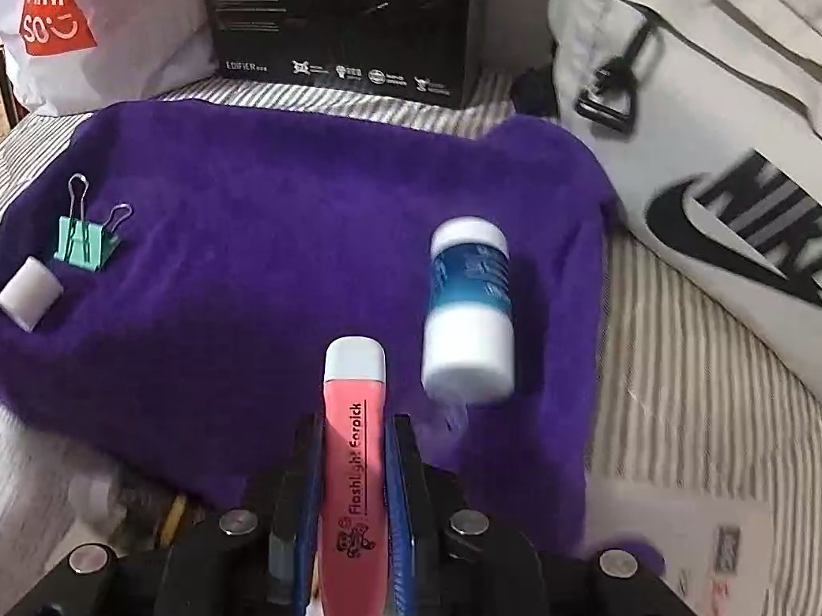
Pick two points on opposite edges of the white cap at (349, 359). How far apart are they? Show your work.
Actual size ≈ 1.6 cm
Edges: (325, 359), (385, 359)
Apparent size = 385 - 325 = 60 px
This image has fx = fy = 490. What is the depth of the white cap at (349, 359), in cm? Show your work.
Depth = focal length × actual size / apparent size = 490 × 1.6 / 60 = 13.1 cm
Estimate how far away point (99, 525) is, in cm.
15.7
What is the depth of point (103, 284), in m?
0.247
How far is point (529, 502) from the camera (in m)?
0.154
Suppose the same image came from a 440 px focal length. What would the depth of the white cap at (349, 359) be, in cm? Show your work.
Depth = focal length × actual size / apparent size = 440 × 1.6 / 60 = 11.7 cm
